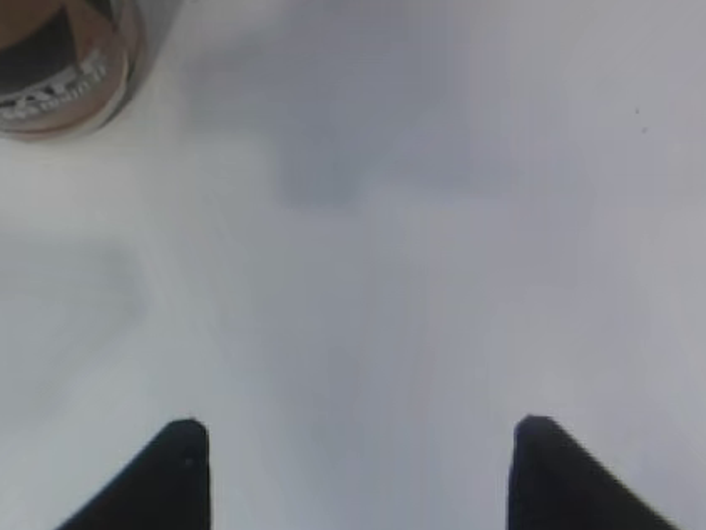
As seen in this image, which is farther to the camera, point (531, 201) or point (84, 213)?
point (531, 201)

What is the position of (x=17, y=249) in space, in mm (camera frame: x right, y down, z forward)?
(-95, -4, 233)

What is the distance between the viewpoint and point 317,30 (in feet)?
0.81

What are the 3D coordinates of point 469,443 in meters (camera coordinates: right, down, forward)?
(0.035, 0.055, 0.252)

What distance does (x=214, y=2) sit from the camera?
243 millimetres

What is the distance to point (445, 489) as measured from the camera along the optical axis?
25.1 centimetres

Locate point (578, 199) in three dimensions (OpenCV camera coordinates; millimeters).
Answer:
(71, -21, 259)

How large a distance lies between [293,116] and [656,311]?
13.0 cm

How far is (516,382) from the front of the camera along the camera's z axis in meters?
0.26

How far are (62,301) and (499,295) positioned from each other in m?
0.13

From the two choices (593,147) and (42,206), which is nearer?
(42,206)

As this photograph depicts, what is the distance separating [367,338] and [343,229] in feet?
0.11

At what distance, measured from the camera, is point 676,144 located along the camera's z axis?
265 millimetres

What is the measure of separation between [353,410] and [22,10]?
0.481 ft

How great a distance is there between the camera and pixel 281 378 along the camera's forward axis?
0.800 feet

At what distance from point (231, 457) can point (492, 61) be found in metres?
0.14

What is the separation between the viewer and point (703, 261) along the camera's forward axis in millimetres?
265

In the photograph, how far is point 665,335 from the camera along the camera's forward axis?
0.862 feet

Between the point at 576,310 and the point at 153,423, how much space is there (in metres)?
0.13

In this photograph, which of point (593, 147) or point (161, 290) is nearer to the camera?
point (161, 290)

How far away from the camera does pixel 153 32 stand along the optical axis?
241 mm
